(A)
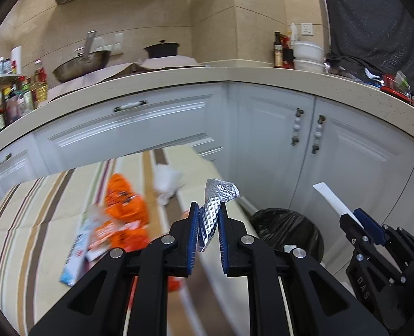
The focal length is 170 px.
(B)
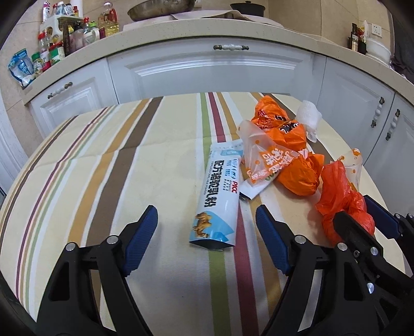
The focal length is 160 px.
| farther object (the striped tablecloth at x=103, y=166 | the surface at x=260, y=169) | the striped tablecloth at x=103, y=166 |
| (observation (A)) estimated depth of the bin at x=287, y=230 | 505 millimeters |
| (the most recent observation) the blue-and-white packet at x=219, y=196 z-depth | 127 millimeters |
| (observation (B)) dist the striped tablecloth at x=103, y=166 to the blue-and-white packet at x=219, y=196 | 177 millimeters |
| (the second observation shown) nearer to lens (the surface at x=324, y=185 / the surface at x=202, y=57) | the surface at x=324, y=185 |
